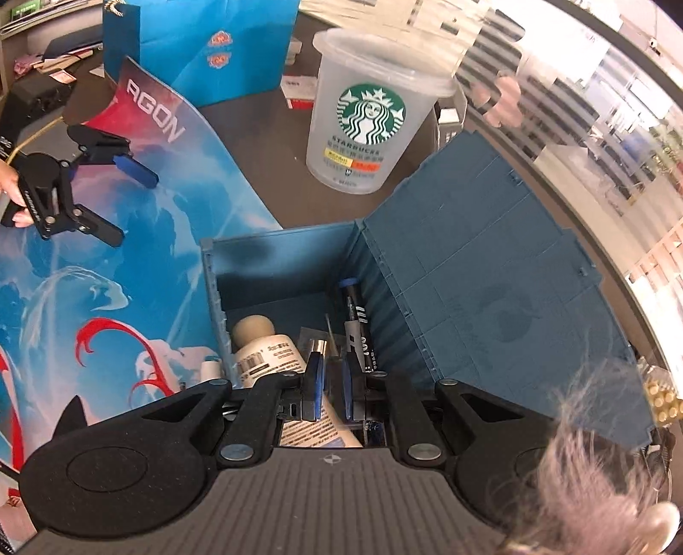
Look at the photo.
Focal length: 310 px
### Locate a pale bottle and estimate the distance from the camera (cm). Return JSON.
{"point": [264, 354], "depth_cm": 17.5}

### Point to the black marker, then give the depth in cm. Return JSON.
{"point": [359, 316], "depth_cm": 22.7}

